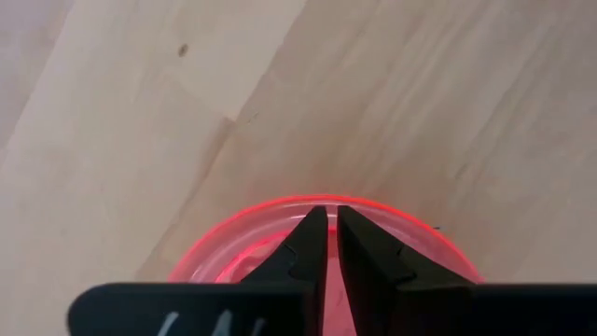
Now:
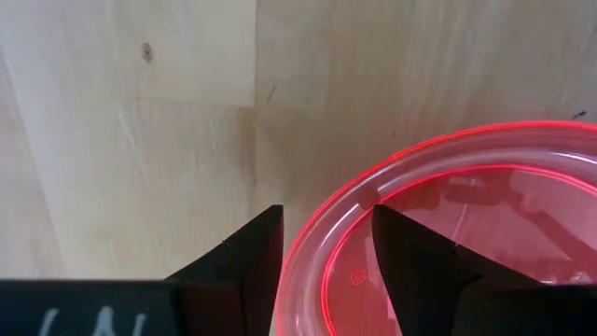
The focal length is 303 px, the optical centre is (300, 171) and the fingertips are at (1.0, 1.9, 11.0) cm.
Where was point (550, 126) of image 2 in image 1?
[417, 224]
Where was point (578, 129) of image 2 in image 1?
[432, 234]
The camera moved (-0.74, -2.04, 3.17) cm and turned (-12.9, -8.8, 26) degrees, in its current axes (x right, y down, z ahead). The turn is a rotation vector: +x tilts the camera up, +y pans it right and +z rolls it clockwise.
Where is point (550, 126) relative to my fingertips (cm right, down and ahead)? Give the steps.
Match in image 1: (417, 224)
Lens distortion: small
Corrected for the turn = (417, 224) rotated by (12.9, 8.8, -26) degrees = (471, 86)
Parallax in x = 471 - 550 = -79 px
Pixels from centre = 471 - 300 = 171 px
Depth = (focal length * move right - pixels from centre * move ahead) / parallax = (303 * (-0.74) - 171 * 3.17) / (-79) = (-224.22 - 542.07) / (-79) = -766.29 / (-79) = 9.7 cm
Right of the camera = (x - centre x) * depth / focal length = (550 - 300) * 9.7 / 303 = 8.0 cm
Down from the camera = (y - centre y) * depth / focal length = (126 - 171) * 9.7 / 303 = -1.4 cm
From the fingertips = (right, down, depth) - fingertips = (8.0, -1.4, 9.7) - (1.0, 1.9, 11.0) = (7.0, -3.3, -1.3) cm
Between the fingers? no
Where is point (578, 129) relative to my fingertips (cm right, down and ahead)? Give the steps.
Match in image 1: (432, 234)
Lens distortion: small
Corrected for the turn = (432, 234) rotated by (12.9, 8.8, -26) degrees = (491, 89)
Parallax in x = 491 - 578 = -87 px
Pixels from centre = 491 - 300 = 191 px
Depth = (focal length * move right - pixels from centre * move ahead) / parallax = (303 * (-0.74) - 191 * 3.17) / (-87) = (-224.22 - 605.47) / (-87) = -829.69 / (-87) = 9.5 cm
Right of the camera ~ 8.9 cm
Down from the camera ~ -1.3 cm
From the fingertips = (right, down, depth) - fingertips = (8.9, -1.3, 9.5) - (1.0, 1.9, 11.0) = (7.9, -3.2, -1.5) cm
Between the fingers? no
